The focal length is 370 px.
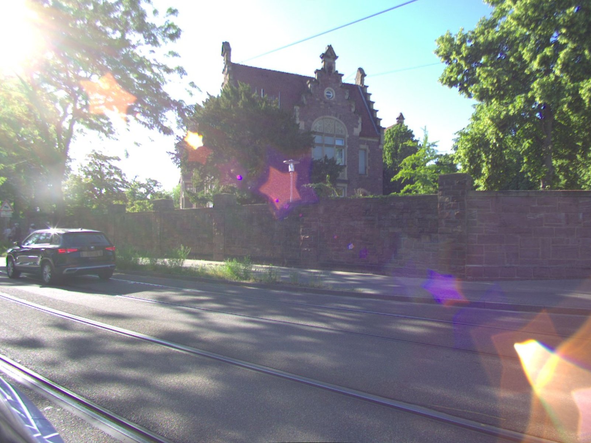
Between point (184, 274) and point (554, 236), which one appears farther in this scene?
point (184, 274)

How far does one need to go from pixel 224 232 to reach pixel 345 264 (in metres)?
5.95

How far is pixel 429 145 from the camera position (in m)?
46.5

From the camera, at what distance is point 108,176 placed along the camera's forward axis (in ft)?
154

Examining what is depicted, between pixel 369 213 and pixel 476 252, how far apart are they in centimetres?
326

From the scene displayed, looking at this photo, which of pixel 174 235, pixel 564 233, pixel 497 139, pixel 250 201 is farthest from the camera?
pixel 250 201

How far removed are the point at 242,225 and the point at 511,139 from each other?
15238 mm

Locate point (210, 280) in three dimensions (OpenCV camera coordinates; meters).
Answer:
(-2.44, 1.66, 10.78)

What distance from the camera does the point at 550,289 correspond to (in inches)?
307

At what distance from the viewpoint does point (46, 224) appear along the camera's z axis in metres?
27.9

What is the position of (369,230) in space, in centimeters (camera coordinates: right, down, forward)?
(228, 26, 1122)

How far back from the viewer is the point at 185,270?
12.3 metres

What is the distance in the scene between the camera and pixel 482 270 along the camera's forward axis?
915 centimetres

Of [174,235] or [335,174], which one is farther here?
[335,174]

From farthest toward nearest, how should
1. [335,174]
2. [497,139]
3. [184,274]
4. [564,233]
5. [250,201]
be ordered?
[250,201] > [335,174] > [497,139] > [184,274] > [564,233]

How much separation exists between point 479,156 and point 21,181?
1685 inches

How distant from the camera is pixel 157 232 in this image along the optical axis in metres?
18.5

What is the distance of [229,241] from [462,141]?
11.3 m

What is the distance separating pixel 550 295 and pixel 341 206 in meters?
6.23

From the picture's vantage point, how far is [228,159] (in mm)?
23130

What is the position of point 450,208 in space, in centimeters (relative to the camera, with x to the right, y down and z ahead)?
(411, -35, 959)

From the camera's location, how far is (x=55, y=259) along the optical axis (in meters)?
10.5
